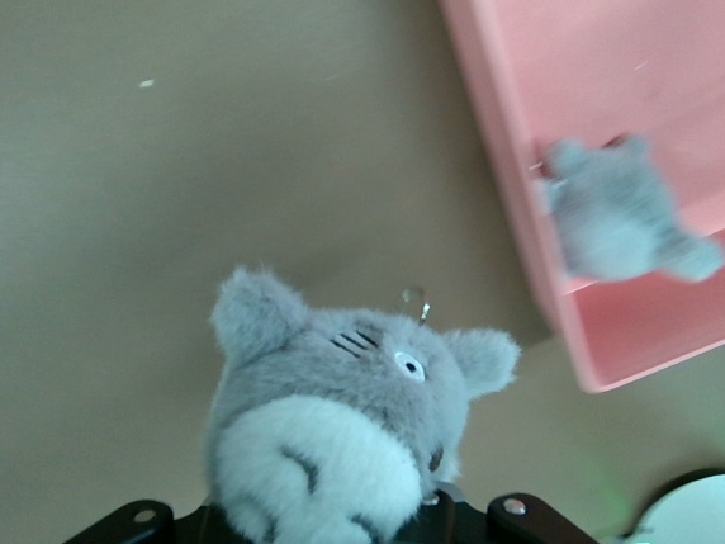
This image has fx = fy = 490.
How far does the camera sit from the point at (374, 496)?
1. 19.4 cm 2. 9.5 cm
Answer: 2. 9.5 cm
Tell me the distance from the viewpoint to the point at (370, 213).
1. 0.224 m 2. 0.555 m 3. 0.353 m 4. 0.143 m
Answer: 3. 0.353 m
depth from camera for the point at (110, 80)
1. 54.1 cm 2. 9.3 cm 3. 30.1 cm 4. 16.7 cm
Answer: 3. 30.1 cm
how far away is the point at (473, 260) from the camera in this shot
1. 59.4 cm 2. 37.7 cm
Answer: 2. 37.7 cm
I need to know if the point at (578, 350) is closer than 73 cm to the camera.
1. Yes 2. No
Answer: 1. Yes
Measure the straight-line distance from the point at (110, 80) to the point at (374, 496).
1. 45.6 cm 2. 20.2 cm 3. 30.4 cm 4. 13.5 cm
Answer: 3. 30.4 cm
